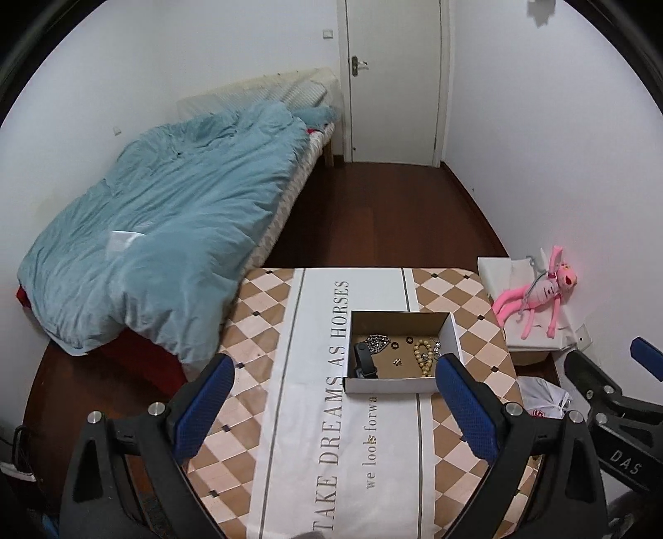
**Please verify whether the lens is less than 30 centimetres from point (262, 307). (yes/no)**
No.

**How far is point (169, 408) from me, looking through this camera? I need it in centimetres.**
Roughly 6.7 centimetres.

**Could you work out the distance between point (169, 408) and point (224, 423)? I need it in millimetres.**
The distance is about 355 millimetres.

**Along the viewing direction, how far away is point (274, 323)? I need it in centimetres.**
The camera is 48.2 centimetres from point (274, 323).

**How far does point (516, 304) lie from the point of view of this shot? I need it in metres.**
I'd estimate 0.745 metres.

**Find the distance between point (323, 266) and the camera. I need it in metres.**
Point (323, 266) sits about 1.252 metres away.

